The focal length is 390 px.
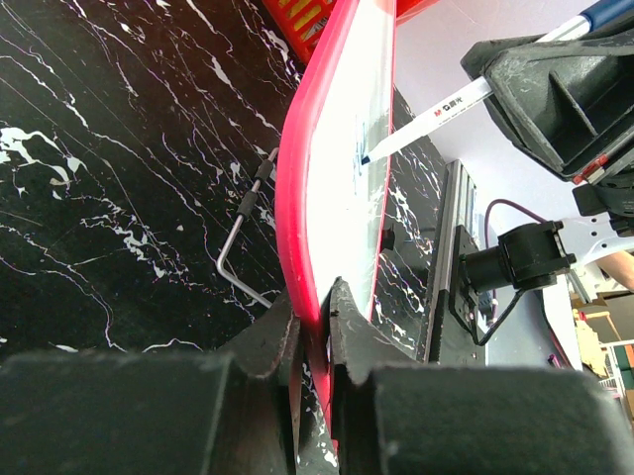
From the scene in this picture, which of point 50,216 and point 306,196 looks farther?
point 50,216

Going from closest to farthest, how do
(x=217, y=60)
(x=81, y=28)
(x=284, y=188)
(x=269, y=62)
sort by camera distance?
(x=284, y=188) < (x=81, y=28) < (x=217, y=60) < (x=269, y=62)

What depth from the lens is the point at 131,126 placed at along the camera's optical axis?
0.266 m

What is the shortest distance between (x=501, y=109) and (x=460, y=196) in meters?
0.562

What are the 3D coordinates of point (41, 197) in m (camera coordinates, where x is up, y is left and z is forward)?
(0.024, 0.152, 0.209)

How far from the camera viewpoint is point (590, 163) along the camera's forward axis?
0.204m

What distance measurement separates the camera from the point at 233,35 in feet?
1.270

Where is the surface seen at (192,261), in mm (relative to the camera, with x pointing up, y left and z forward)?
(-14, 87, 266)

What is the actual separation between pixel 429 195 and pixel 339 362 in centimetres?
59.3

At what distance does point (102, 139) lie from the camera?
247 millimetres

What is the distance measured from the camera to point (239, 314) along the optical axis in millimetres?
280

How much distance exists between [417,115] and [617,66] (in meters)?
0.601

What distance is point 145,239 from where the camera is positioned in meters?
0.246

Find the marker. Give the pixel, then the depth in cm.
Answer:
(436, 112), 19.1 cm

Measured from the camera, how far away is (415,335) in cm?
45.4

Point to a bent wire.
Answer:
(231, 240)

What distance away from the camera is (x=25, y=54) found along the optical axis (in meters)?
0.229

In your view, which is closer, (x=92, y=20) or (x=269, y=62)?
(x=92, y=20)

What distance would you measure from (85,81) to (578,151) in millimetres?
303
